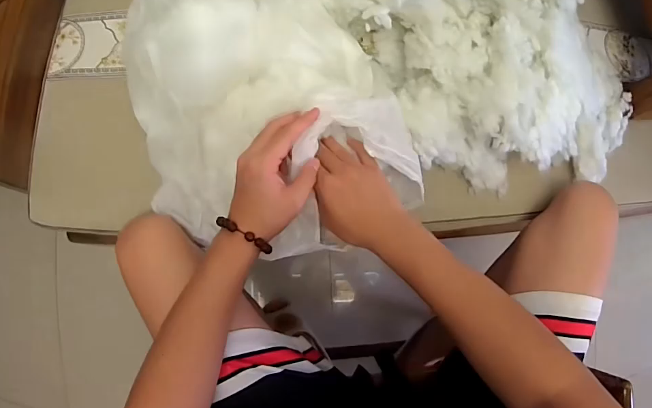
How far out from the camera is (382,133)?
46.1cm

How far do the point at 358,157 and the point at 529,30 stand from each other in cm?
27.4

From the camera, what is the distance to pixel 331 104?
456 mm

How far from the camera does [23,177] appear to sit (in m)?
0.499

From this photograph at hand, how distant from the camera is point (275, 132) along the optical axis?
438mm

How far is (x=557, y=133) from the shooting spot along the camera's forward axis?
0.464 m

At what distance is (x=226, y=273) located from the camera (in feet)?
1.347

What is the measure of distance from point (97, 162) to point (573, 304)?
69.1 centimetres

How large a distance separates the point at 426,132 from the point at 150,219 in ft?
1.139

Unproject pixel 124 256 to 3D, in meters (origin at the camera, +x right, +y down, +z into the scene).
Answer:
(-0.240, 0.067, 0.457)

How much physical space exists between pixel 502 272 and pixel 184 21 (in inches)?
21.48

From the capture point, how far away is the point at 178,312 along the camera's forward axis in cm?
38.4

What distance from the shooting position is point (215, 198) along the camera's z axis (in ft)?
1.733

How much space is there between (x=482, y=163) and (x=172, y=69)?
0.414m

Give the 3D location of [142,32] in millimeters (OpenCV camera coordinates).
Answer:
(-237, -210, 462)

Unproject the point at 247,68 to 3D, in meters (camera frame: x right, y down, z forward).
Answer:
(-0.100, -0.169, 0.503)

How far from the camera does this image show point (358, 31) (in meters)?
0.577

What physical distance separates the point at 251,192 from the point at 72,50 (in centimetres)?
42.3
